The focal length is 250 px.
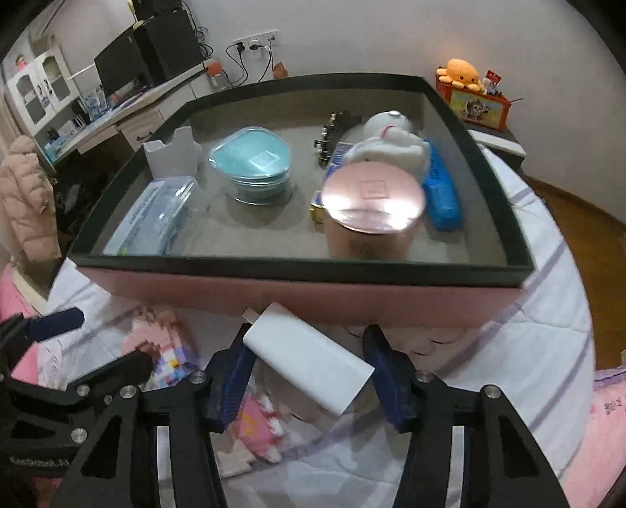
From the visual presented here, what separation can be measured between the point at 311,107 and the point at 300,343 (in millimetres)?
248

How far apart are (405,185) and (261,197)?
10.8 centimetres

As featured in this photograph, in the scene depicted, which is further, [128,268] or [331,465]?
[128,268]

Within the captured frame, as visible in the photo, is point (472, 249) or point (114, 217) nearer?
point (472, 249)

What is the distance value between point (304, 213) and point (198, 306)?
9.3 centimetres

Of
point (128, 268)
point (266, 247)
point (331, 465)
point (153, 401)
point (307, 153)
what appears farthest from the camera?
point (307, 153)

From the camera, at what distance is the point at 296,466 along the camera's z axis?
8.6cm

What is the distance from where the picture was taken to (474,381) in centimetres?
9.5

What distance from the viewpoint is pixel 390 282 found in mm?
84

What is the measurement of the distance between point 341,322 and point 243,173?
0.11m

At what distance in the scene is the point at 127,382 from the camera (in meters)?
0.08

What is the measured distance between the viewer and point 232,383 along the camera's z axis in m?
0.07

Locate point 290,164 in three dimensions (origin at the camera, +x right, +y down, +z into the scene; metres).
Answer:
(-0.015, -0.060, 0.160)

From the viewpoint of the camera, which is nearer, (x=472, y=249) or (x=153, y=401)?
(x=153, y=401)

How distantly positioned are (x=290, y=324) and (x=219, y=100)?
0.28m

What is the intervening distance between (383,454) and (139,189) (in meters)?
0.28

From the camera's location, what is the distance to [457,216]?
0.451 ft

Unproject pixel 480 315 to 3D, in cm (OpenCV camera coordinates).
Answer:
(8.2, 2.9, 9.8)

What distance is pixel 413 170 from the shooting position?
12.9cm

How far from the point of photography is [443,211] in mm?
139

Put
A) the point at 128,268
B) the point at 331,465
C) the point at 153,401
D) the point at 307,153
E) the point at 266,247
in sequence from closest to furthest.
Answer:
the point at 153,401, the point at 331,465, the point at 128,268, the point at 266,247, the point at 307,153

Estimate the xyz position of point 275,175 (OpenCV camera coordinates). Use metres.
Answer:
(-0.025, -0.052, 0.156)

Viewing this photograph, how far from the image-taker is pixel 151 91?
74.3 centimetres
